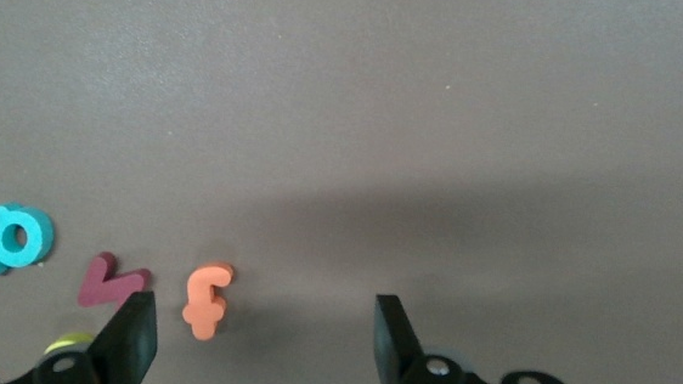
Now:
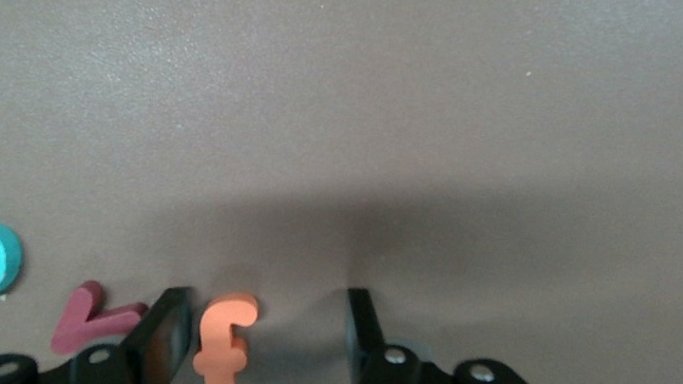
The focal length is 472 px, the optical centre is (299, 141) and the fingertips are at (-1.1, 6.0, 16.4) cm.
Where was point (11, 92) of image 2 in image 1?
[42, 108]
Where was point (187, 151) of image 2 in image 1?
[176, 152]
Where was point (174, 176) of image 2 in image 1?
[167, 172]
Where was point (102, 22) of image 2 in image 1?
[109, 52]
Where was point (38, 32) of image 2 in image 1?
[61, 61]
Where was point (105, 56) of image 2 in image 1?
[112, 79]
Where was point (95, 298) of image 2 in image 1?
[109, 265]
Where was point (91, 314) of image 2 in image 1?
[106, 276]
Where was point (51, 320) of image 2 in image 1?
[77, 281]
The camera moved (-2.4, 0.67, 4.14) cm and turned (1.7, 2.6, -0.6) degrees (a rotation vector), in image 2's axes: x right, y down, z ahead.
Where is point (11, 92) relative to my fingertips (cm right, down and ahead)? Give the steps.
Same point in image 1: (42, 108)
Lens distortion: small
Without the rotation = (42, 108) rotated by (-1.7, -2.6, 0.6) degrees = (14, 118)
Parallax in y = 118 - 92 = 26 px
Pixels from centre = 118 - 141 = -23 px
Depth = (focal length * move down - pixels from centre * move ahead) / parallax = (472 * 0.67 - (-23) * 4.14) / 26 = (316.24 - (-95.22)) / 26 = 411.46 / 26 = 15.8 cm
Right of the camera ~ -9.8 cm
Down from the camera ~ -1.7 cm
Offset = (right, down, depth) - fingertips = (-9.8, -1.7, 15.8) - (-1.1, 6.0, 16.4) = (-8.7, -7.7, -0.6) cm
Between the fingers? no
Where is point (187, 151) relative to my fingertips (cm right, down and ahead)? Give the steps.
Same point in image 1: (176, 152)
Lens distortion: small
Without the rotation = (176, 152) rotated by (-1.7, -2.6, 0.6) degrees = (153, 165)
Parallax in x = 153 - 187 = -34 px
Pixels from centre = 153 - 299 = -146 px
Depth = (focal length * move right - pixels from centre * move ahead) / parallax = (472 * (-2.4) - (-146) * 4.14) / (-34) = (-1132.8 - (-604.44)) / (-34) = -528.36 / (-34) = 15.5 cm
Right of the camera = (x - centre x) * depth / focal length = (187 - 299) * 15.5 / 472 = -3.7 cm
Down from the camera = (y - centre y) * depth / focal length = (151 - 141) * 15.5 / 472 = 0.3 cm
Offset = (right, down, depth) - fingertips = (-3.7, 0.3, 15.5) - (-1.1, 6.0, 16.4) = (-2.6, -5.7, -0.9) cm
Between the fingers? no
